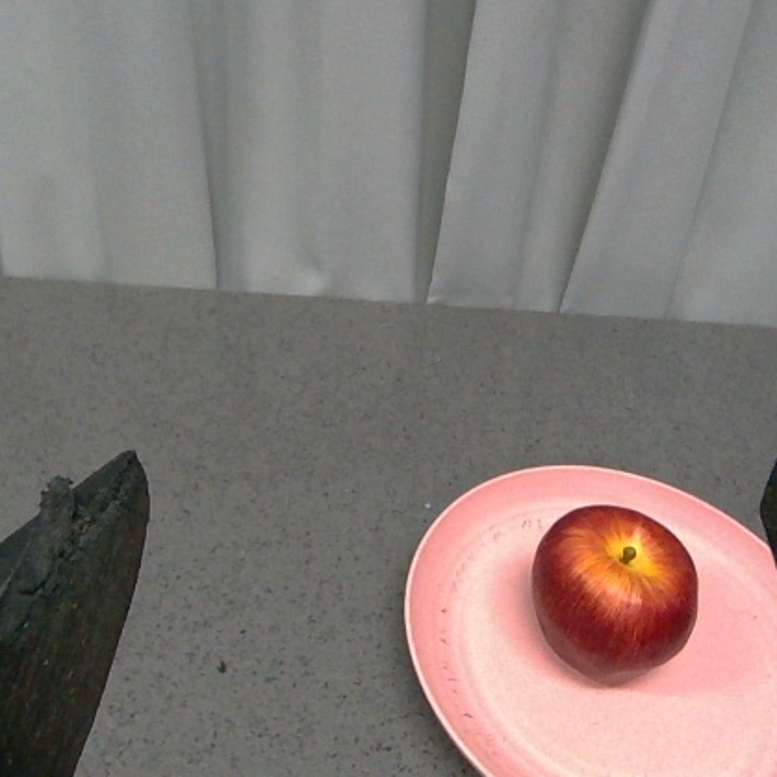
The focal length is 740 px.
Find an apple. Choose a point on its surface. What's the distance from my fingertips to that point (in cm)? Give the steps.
Where the fingertips would meet: pixel (455, 478), depth ~ 10.2 cm
Apple: pixel (614, 583), depth ~ 34.4 cm
Ahead = object depth - fingertip depth = 34.4 - 10.2 = 24.2 cm
Right of the fingertips ~ 9.9 cm
Down from the fingertips ~ 9.3 cm
Total distance = sqrt(ahead**2 + right**2 + down**2) = sqrt(24.2**2 + 9.9**2 + 9.3**2) = 27.8 cm
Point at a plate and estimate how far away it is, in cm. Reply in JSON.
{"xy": [729, 711], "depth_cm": 36.2}
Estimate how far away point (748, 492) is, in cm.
51.4
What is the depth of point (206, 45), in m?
0.593
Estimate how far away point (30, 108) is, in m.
0.615
